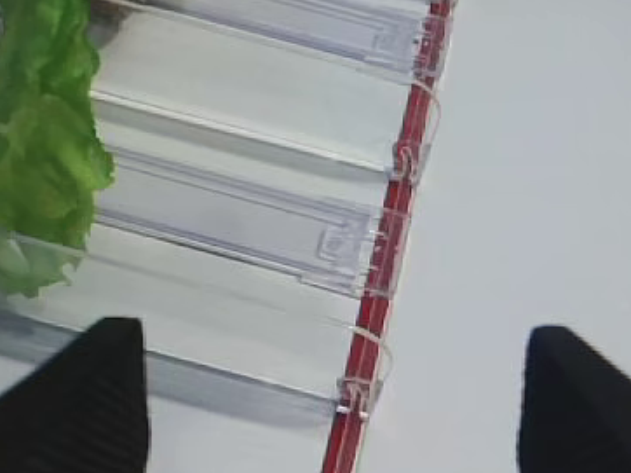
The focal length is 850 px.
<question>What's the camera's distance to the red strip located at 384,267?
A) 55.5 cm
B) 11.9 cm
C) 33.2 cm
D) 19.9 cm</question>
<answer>C</answer>
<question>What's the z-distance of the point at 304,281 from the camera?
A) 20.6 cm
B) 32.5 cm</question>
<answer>B</answer>
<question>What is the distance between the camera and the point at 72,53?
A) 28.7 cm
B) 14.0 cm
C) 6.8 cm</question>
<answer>A</answer>
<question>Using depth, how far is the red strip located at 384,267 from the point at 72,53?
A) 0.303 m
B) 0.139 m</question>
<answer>B</answer>
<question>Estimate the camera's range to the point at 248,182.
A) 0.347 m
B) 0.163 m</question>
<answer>A</answer>
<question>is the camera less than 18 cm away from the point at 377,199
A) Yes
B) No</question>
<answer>B</answer>
